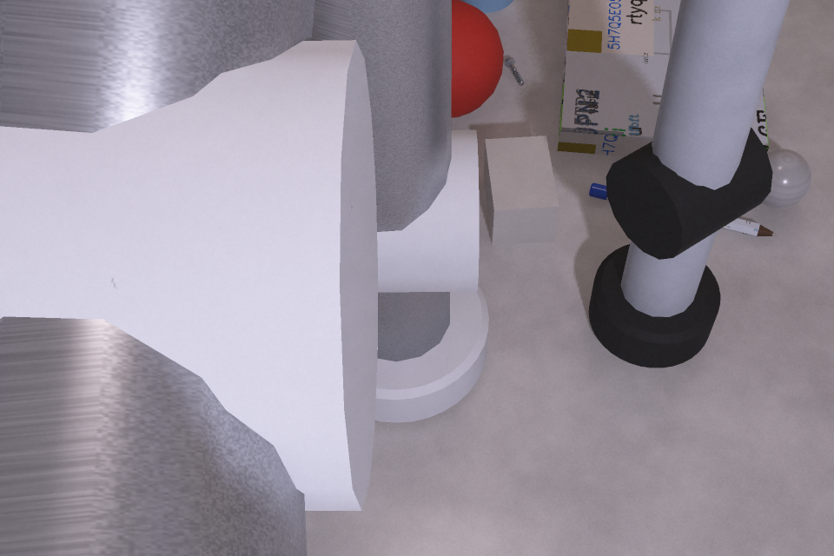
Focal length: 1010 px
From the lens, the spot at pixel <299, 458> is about 151 millimetres away.
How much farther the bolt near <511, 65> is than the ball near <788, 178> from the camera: 108 millimetres.
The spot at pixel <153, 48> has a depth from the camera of 148 millimetres.
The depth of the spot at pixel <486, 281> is 638 millimetres.
